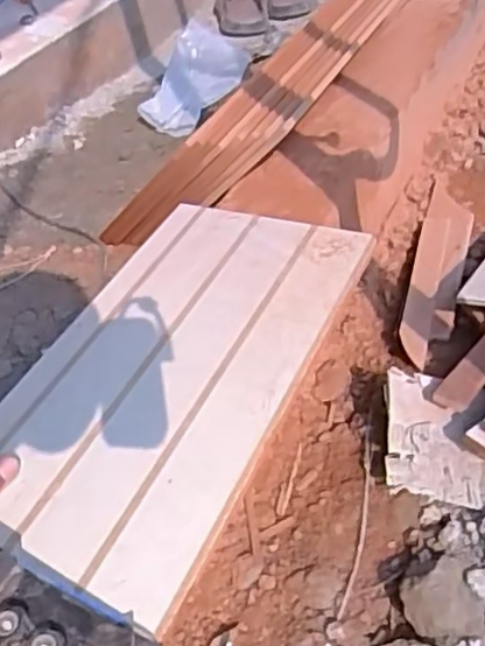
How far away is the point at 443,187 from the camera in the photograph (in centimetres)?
98.8

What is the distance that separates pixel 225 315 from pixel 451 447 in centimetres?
22.1

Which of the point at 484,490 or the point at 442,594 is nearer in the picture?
the point at 442,594

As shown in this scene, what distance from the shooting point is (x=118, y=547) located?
0.486m

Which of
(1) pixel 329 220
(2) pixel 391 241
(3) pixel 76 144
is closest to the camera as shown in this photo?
(1) pixel 329 220

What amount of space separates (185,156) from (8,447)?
41.9 centimetres

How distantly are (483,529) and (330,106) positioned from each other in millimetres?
602

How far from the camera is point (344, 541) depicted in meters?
0.587

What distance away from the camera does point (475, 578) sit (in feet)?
1.687

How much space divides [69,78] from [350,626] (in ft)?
3.825

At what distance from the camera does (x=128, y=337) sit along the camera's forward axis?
0.644 metres

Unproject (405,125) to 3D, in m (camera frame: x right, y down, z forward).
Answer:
(0.211, -0.257, 0.962)

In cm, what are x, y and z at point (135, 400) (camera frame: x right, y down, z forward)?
(-8.5, 6.2, 58.3)

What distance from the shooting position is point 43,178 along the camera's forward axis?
47.01 inches

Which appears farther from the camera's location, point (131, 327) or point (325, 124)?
point (325, 124)

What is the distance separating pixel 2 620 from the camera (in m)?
0.426

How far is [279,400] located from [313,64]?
1.808 feet

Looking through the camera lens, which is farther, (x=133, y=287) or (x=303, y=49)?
(x=303, y=49)

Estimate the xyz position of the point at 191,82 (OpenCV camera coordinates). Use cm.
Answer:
(-9.4, -44.3, 135.6)

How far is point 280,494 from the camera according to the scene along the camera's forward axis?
0.630 meters

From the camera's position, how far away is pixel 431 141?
41.04 inches

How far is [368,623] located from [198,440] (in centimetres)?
18.4

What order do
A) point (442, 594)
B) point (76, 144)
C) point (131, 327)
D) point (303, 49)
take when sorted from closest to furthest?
point (442, 594)
point (131, 327)
point (303, 49)
point (76, 144)
